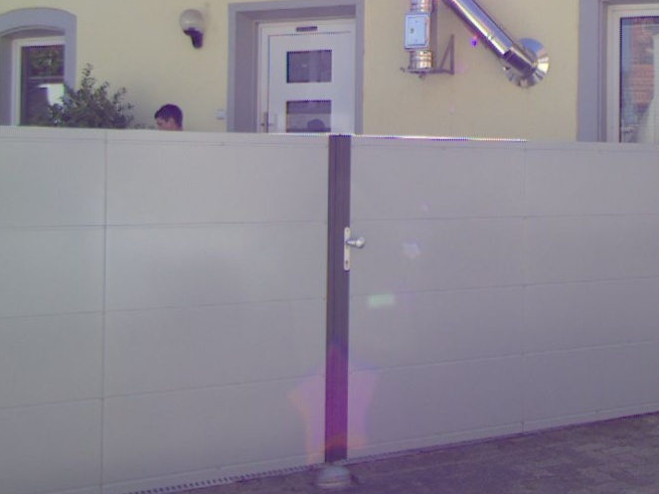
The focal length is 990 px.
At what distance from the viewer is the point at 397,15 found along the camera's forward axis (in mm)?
7743

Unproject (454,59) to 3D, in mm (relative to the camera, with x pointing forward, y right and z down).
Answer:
(7705, 991, -1423)

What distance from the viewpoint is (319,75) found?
8.56m

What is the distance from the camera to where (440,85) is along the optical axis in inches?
305

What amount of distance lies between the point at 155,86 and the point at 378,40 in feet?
7.23

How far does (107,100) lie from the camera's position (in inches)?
346

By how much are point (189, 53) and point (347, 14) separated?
59.4 inches

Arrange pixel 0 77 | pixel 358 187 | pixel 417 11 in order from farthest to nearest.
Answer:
pixel 0 77
pixel 417 11
pixel 358 187

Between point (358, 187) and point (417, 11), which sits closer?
point (358, 187)

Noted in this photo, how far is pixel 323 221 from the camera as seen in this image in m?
4.72

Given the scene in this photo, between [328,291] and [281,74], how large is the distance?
14.1ft

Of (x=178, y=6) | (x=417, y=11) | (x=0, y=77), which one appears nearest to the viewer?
(x=417, y=11)

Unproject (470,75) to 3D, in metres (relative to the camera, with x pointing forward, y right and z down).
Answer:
(7.65, 1.12, -1.29)

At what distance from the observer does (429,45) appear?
7725 millimetres

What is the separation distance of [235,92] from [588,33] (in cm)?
318

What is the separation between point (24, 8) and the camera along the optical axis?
31.7 ft

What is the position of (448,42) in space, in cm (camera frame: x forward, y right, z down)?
(771, 95, -155)

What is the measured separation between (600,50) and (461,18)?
1.17 meters

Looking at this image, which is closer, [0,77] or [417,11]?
[417,11]

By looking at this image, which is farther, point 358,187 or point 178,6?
point 178,6

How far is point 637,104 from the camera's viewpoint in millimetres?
7326

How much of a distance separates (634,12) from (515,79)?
1.05 meters

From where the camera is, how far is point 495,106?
7571mm
